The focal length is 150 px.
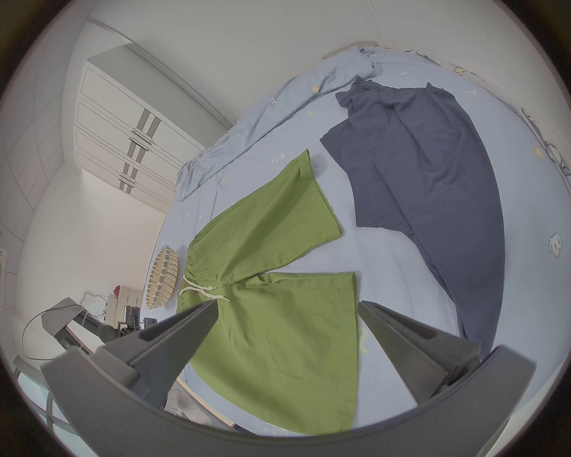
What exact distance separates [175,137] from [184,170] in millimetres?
357

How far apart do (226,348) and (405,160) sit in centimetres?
49.1

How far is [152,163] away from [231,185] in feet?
4.80

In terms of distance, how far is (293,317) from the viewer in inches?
8.58

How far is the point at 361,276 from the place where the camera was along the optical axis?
195 mm

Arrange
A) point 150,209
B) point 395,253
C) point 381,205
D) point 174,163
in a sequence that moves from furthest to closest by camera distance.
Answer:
1. point 150,209
2. point 174,163
3. point 381,205
4. point 395,253

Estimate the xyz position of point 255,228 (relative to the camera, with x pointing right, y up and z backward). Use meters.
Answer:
(-0.062, 0.000, -0.313)

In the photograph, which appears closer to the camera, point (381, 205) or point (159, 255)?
point (381, 205)

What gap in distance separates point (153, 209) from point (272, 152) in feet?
8.10

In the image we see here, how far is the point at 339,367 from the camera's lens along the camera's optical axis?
0.15 m

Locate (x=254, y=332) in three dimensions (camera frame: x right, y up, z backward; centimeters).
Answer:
(-5.6, -18.7, -24.3)

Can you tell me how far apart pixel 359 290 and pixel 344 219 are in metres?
0.12

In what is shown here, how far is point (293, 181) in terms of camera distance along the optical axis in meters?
0.31

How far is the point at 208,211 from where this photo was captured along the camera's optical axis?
0.58 metres

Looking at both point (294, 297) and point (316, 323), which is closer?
point (316, 323)

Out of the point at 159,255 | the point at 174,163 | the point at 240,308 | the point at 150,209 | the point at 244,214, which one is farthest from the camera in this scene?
the point at 150,209

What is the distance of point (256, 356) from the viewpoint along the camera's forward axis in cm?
22.0

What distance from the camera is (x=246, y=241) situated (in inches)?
12.18

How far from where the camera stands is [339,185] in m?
0.28

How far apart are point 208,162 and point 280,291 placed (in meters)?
0.84

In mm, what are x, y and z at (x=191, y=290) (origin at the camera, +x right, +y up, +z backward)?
(-275, -180, -391)

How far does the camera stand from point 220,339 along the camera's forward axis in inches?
10.85

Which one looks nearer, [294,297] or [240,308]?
[294,297]
